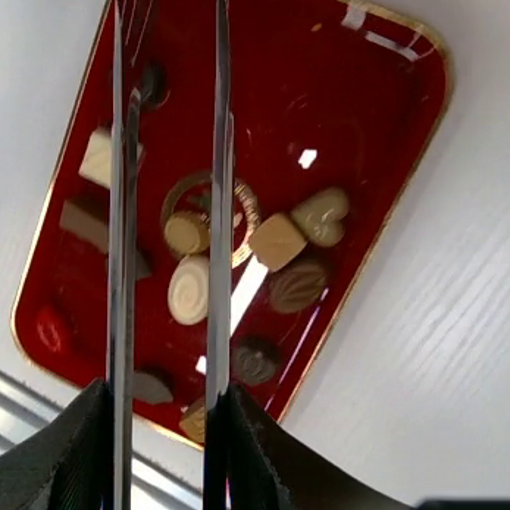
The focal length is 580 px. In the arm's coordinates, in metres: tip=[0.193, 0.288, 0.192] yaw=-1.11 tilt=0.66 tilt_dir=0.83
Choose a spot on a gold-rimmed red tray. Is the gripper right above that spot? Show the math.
Gold-rimmed red tray: pixel (396, 134)
Where the gripper would land: (258, 278)
Offset right in the picture ≈ 0.062 m
Offset up in the picture ≈ 0.074 m
Picture right, in the arm's axes = (cos(yaw), sin(yaw)) = (cos(-1.11), sin(-1.11)) = (0.445, -0.896)
Picture up, in the arm's axes = (-sin(yaw), cos(yaw)) = (0.896, 0.445)
Move = offset right × picture right + offset up × picture up = 0.062 × (0.445, -0.896) + 0.074 × (0.896, 0.445) = (0.094, -0.023) m
New position = tip + move = (0.193, 0.288) + (0.094, -0.023) = (0.287, 0.265) m
Length of the move = √(0.094² + (-0.023)²) = 0.097 m
Lined up (within 0.02 m)? 0.097 ≥ 0.02, so no
